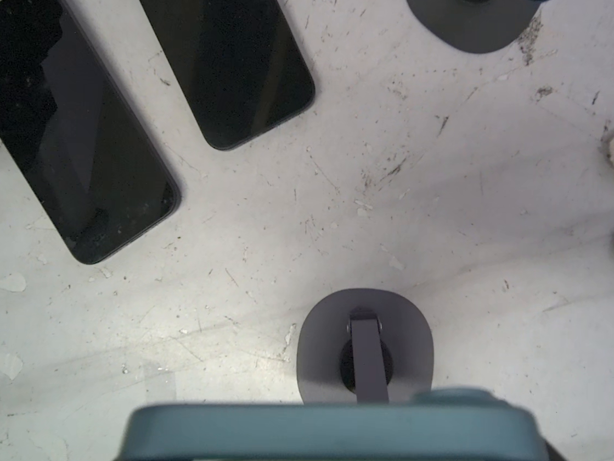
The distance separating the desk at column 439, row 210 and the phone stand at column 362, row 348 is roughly 88 millimetres.
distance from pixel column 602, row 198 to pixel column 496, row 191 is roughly 65 millimetres
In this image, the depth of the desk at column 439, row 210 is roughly 218 millimetres.
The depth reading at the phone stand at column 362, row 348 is 198 millimetres.
